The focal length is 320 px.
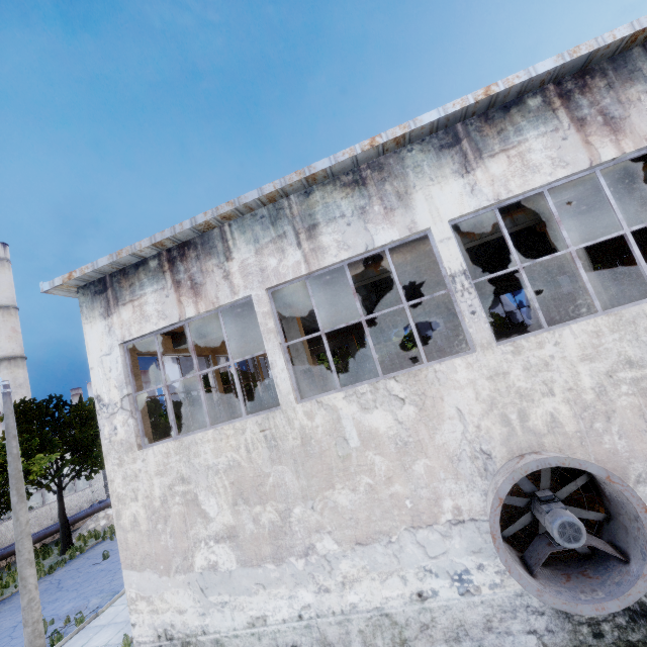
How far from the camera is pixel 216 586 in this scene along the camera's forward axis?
6824mm

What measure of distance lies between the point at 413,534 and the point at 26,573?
12883mm

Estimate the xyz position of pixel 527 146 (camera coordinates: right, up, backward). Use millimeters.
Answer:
(3948, 3438, -6270)

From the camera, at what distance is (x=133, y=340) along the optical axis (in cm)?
816

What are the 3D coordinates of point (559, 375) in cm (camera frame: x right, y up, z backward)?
(418, -92, -573)

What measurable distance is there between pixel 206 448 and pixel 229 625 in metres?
3.54

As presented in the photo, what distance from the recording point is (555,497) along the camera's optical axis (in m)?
5.48

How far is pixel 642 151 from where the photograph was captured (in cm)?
593

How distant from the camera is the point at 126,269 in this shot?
827 cm

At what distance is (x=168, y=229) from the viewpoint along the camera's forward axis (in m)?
7.57

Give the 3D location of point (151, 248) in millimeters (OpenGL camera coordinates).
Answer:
(-4158, 1817, -7805)

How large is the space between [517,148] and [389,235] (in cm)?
290

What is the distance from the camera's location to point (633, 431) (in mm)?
5395

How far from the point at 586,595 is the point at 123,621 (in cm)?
1360

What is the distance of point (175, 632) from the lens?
273 inches

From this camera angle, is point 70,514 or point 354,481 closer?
point 354,481

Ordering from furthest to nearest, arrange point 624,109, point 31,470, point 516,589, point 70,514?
1. point 70,514
2. point 31,470
3. point 624,109
4. point 516,589

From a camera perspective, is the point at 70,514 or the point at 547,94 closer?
the point at 547,94

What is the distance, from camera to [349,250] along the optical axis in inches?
272

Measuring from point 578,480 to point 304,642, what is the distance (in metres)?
5.97

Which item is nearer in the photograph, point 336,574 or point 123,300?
point 336,574

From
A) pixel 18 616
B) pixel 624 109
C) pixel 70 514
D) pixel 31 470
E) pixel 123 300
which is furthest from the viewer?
pixel 70 514

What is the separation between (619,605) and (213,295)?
8791 mm
